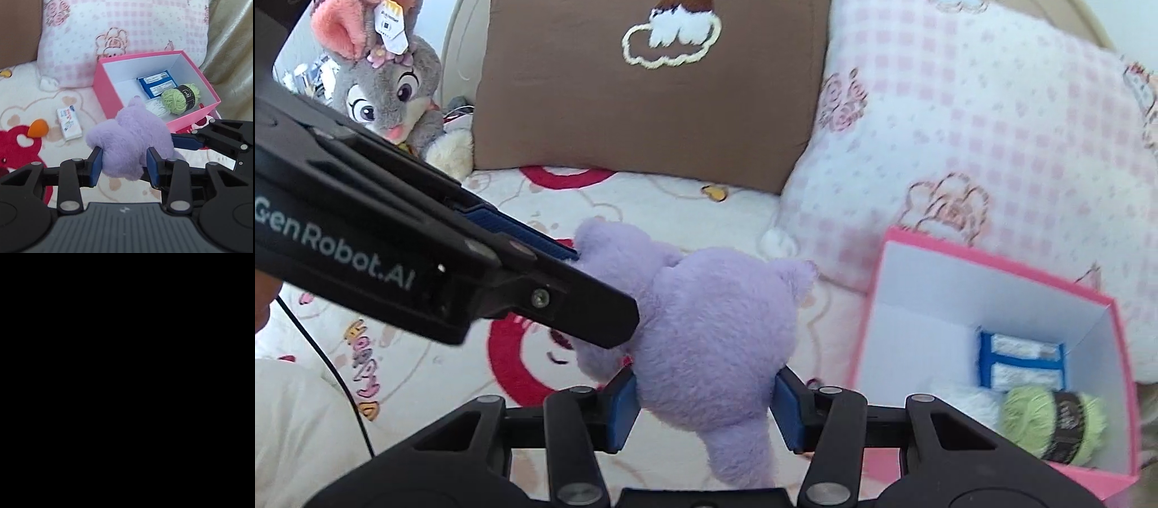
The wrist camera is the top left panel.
<question>From where the camera stands, is the small tissue pack at (69, 123) or the green yarn ball at (181, 97) closer?</question>
<answer>The small tissue pack</answer>
<question>Tell me how far into the scene the purple plush toy at (131, 138) sits, measured from the camera.</question>
<answer>15.7 cm</answer>
<question>How wide do my fingers need to spread to hold the small tissue pack at (69, 123)?</question>
<answer>4.5 cm</answer>
<question>Is the blue packet at (157, 83) nearer the camera than the pink box at (112, 101), or is it the reverse?</question>
<answer>The pink box</answer>
<question>Camera-wise, the pink checked pillow at (122, 15) or the orange sponge at (38, 128), which is closer?</question>
<answer>The orange sponge</answer>
